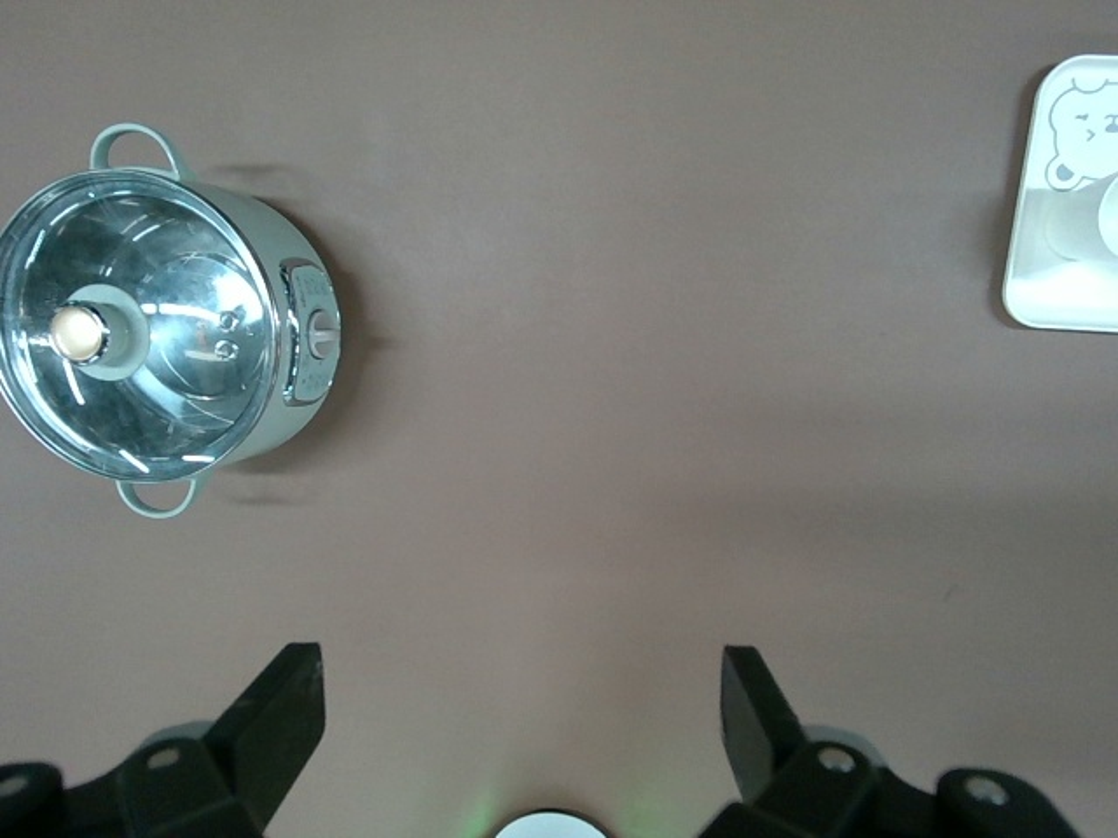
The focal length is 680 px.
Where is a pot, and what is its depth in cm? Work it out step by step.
Location: (172, 322)
Endpoints: (40, 439), (272, 207)
Span in pixels = √((272 - 40)² + (439 - 207)²) = 328 px
Actual span ≈ 26.6 cm
Depth = focal length × actual span / span in pixels = 680 × 26.6 / 328 = 55.1 cm
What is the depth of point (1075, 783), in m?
0.662
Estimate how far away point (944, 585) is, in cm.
64.0
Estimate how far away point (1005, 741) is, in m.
0.660
